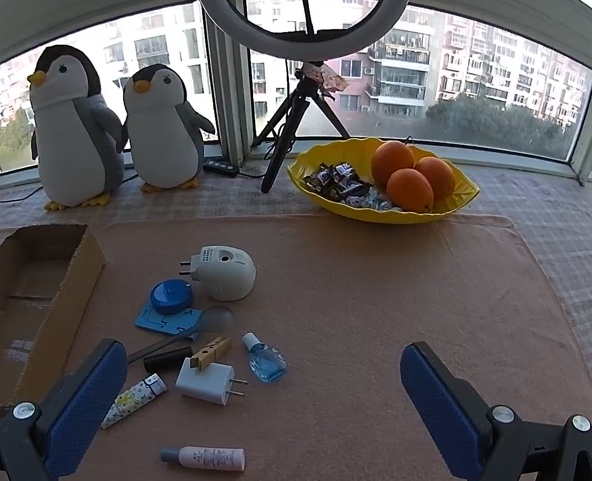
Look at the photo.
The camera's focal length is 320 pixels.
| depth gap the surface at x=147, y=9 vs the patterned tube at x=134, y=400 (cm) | 14.8 |
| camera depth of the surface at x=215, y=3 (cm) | 31.2 |
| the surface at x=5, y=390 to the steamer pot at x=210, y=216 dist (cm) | Not found. |
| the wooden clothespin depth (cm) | 27.8 |
